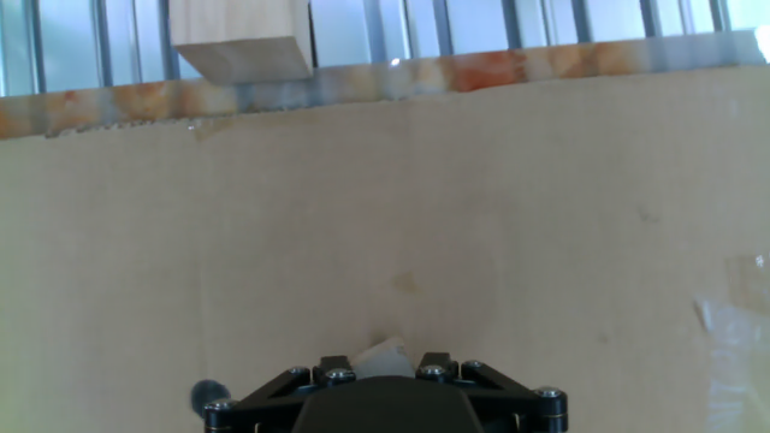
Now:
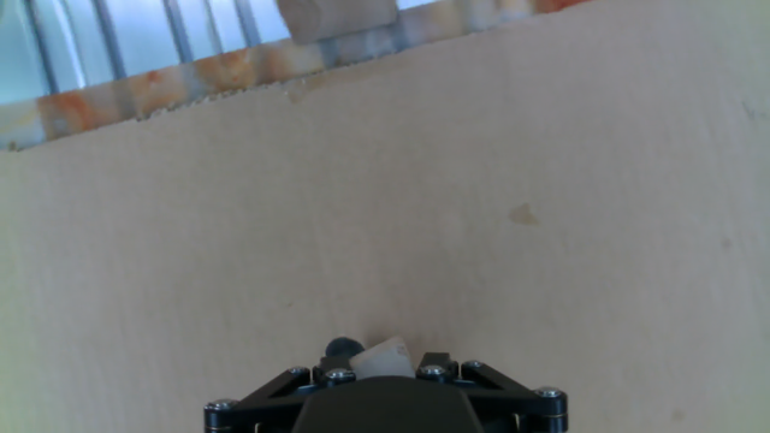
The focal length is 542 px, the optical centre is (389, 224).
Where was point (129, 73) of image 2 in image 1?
[48, 90]
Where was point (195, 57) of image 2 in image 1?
[115, 82]
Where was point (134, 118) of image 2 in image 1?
[43, 134]
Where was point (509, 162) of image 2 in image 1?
[399, 231]
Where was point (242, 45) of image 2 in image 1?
[161, 78]
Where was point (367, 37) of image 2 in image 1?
[283, 88]
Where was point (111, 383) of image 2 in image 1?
out of view
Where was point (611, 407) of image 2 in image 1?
out of view
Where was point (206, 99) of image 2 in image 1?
[115, 125]
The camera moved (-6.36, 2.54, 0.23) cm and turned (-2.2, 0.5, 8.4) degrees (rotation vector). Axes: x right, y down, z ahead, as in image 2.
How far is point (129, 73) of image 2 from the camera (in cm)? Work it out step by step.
In image 1: (48, 90)
Lens distortion: small
Without the rotation = (48, 90) rotated by (2.2, -0.5, -8.4) degrees = (21, 120)
Parallax in x = 21 - 129 = -108 px
Pixels from centre = 21 - 389 = -368 px
Depth = (focal length * move right - pixels from centre * move ahead) / parallax = (542 * (-6.36) - (-368) * 0.23) / (-108) = (-3447.12 - (-84.64)) / (-108) = -3362.48 / (-108) = 31.1 cm
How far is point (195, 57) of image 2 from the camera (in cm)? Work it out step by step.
In image 1: (115, 82)
Lens distortion: small
Without the rotation = (115, 82) rotated by (2.2, -0.5, -8.4) degrees = (87, 102)
Parallax in x = 87 - 195 = -108 px
Pixels from centre = 87 - 389 = -302 px
Depth = (focal length * move right - pixels from centre * move ahead) / parallax = (542 * (-6.36) - (-302) * 0.23) / (-108) = (-3447.12 - (-69.46)) / (-108) = -3377.66 / (-108) = 31.3 cm
